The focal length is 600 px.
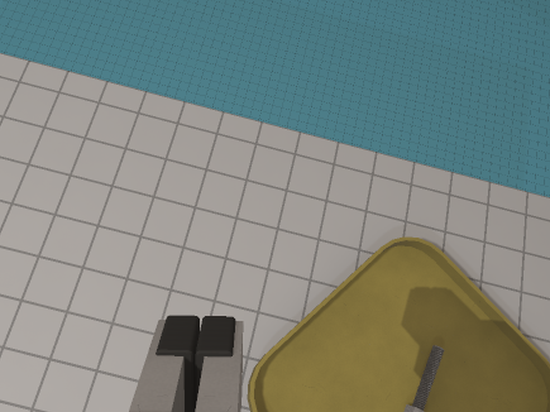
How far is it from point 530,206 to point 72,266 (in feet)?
1.332

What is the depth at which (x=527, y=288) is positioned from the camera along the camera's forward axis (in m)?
0.524

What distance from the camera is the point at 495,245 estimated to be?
0.533m

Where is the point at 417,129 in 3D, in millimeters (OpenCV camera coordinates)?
(331, -178, 1380)

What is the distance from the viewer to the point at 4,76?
0.524 m

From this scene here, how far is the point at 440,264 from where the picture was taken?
0.514m

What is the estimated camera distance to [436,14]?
1.497 meters

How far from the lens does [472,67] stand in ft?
4.781

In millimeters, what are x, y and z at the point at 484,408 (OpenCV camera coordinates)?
(166, 161, 483)

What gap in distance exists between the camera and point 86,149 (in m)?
0.512

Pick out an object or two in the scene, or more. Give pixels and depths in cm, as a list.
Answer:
- tray (379, 372): 48.1 cm
- bolt (424, 388): 47.0 cm

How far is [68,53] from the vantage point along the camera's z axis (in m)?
1.324
